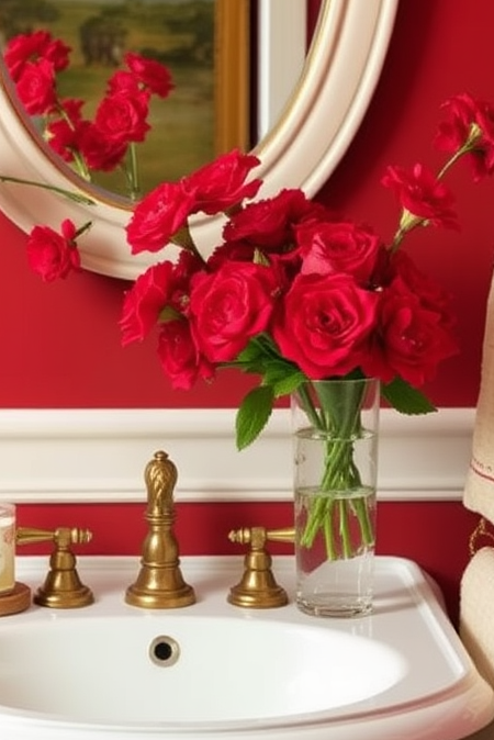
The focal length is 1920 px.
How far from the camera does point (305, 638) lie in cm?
204

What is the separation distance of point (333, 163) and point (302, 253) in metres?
0.26

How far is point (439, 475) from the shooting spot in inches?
89.8

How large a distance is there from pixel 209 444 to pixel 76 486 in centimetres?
16

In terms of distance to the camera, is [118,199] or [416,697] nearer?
[416,697]

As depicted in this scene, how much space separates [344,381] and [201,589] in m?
0.34

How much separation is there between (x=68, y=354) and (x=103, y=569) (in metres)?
0.25

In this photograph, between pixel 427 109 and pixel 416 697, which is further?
pixel 427 109

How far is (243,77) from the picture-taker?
220 centimetres

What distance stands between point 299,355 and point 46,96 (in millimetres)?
461

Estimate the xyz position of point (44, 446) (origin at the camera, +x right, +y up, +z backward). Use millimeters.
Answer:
(-236, -89, -2238)

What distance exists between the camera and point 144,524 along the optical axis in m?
2.26

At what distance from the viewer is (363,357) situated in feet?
6.34

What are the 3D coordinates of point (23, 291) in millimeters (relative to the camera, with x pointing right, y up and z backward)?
(-261, 91, -2231)

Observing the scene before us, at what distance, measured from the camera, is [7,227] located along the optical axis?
2219 mm

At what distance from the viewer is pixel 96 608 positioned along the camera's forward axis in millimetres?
2115

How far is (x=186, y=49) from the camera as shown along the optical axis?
218cm

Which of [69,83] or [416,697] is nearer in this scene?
[416,697]

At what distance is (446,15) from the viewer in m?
2.25

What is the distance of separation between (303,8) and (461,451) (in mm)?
551

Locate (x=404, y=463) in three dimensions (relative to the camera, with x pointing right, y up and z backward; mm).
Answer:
(184, -109, -2276)
